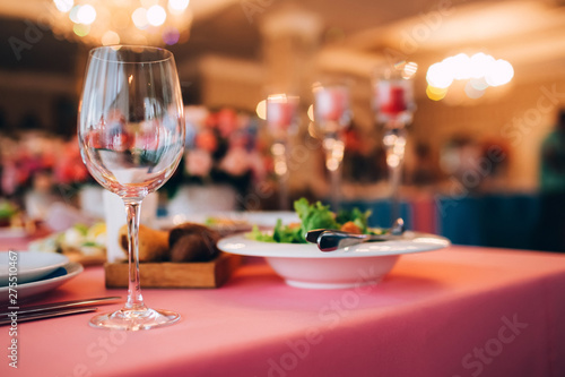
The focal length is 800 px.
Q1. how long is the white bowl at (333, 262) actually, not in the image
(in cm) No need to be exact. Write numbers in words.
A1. Twenty-three centimetres

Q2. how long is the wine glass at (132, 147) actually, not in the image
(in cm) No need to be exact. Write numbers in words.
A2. Twenty-four centimetres

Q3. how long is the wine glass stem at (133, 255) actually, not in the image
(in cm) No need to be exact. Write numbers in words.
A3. Ten centimetres

